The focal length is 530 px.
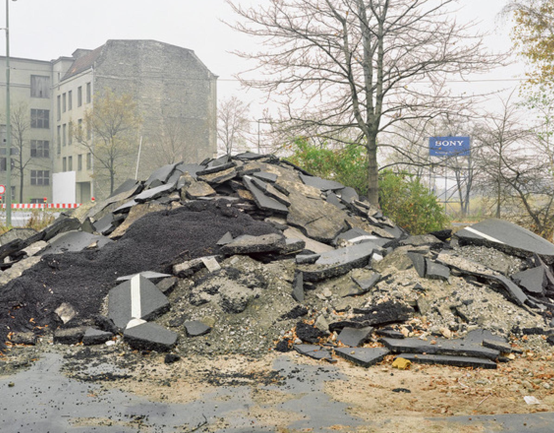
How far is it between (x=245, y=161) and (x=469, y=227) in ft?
19.3

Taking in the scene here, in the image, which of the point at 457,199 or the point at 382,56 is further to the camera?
the point at 457,199

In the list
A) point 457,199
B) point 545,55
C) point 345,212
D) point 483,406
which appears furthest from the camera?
point 457,199

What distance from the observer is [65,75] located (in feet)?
152

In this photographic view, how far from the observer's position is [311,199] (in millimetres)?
11605

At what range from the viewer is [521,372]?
220 inches

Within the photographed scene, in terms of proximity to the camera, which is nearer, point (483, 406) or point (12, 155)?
point (483, 406)

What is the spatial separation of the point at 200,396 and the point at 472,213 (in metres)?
30.4

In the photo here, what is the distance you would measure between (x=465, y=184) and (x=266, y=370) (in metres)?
23.3

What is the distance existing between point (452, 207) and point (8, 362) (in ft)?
110

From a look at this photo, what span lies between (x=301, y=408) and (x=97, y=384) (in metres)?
2.07

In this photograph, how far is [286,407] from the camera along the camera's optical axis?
4591 mm

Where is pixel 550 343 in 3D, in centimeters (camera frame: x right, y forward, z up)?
(334, 647, -155)

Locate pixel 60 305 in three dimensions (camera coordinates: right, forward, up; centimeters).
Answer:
(-304, 745, -124)

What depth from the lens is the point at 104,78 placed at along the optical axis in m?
40.6

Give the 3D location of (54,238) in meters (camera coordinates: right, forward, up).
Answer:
(-4.17, 9.97, -0.42)

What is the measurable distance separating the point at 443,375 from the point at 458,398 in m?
0.66

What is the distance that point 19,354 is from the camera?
6177mm

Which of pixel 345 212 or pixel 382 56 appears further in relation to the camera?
pixel 382 56

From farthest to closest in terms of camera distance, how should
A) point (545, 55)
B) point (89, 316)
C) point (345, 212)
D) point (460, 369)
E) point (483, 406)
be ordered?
point (545, 55), point (345, 212), point (89, 316), point (460, 369), point (483, 406)

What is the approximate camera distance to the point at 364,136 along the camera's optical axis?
1621cm

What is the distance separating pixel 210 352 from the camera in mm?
6240

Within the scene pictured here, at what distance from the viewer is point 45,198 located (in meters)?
42.1
